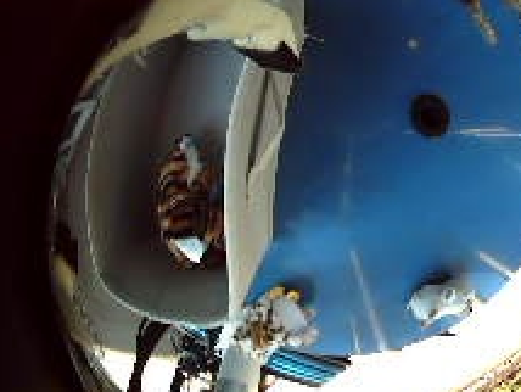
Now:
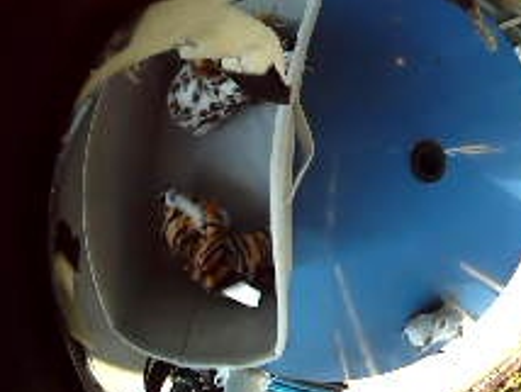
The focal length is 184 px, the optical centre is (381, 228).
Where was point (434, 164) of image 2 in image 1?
[437, 119]
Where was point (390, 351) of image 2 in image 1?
[393, 325]
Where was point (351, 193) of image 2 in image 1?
[349, 148]
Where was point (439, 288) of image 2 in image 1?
[447, 258]
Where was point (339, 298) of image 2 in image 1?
[338, 261]
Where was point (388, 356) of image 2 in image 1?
[390, 330]
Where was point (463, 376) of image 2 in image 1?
[474, 362]
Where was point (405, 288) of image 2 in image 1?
[409, 255]
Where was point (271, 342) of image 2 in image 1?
moved
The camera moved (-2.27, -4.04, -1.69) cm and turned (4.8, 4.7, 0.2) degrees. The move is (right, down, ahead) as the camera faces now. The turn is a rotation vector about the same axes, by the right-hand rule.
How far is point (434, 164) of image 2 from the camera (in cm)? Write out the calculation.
Same point in image 1: (437, 119)
Lens distortion: too large to triangulate
Depth by eye ≈ 30.6 cm
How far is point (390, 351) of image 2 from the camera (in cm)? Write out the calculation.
Same point in image 1: (393, 325)
Lens distortion: too large to triangulate
Depth by eye ≈ 40.2 cm
